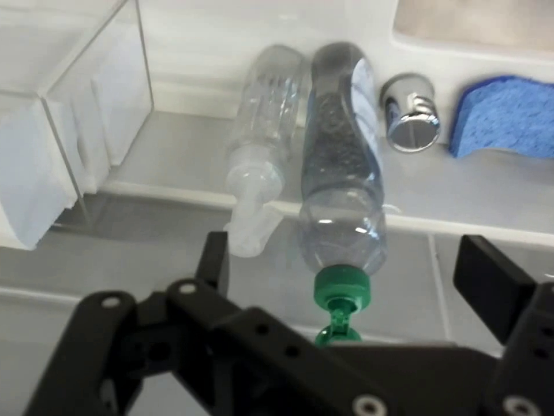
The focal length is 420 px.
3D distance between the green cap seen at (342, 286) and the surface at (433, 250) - 0.151 m
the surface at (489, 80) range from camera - 0.356 m
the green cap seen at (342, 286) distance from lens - 0.221 m
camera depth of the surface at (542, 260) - 0.345 m
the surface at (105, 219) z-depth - 0.331 m
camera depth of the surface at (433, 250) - 0.342 m
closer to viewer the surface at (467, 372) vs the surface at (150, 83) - The surface at (467, 372)
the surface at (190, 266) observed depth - 0.312 m
